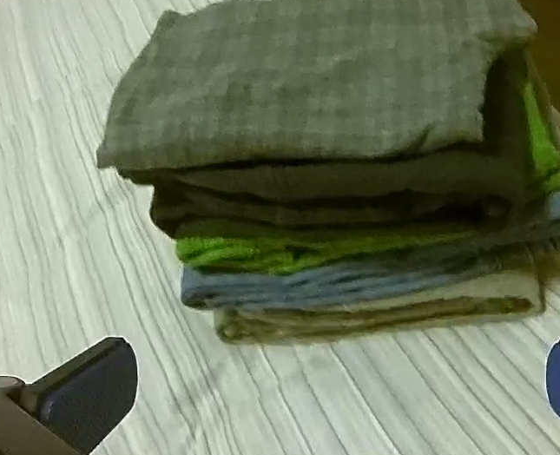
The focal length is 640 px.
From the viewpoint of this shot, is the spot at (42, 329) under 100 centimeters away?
Yes
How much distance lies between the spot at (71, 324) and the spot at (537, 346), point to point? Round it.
Approx. 44 centimeters
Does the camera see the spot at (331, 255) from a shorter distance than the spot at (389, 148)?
No
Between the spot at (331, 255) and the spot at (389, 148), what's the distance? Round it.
Approx. 11 centimeters
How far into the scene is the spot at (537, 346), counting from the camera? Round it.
Approx. 47 centimeters
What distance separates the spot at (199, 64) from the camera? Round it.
Approx. 47 centimeters
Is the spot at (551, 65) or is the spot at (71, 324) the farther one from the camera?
The spot at (551, 65)
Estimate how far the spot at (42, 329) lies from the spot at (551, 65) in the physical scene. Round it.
Approx. 122 centimeters
